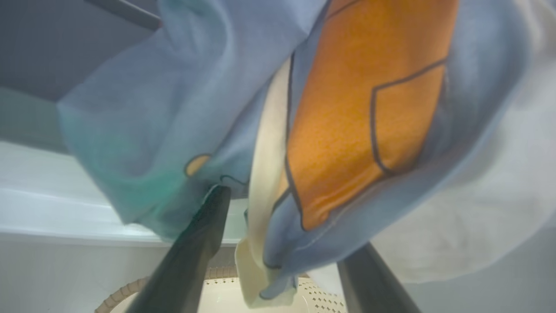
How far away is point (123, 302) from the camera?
0.19 metres

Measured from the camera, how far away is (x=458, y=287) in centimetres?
38.4

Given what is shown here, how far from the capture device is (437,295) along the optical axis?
0.37 m

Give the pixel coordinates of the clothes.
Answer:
(348, 109)

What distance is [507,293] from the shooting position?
391 mm

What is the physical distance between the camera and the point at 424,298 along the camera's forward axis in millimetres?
360
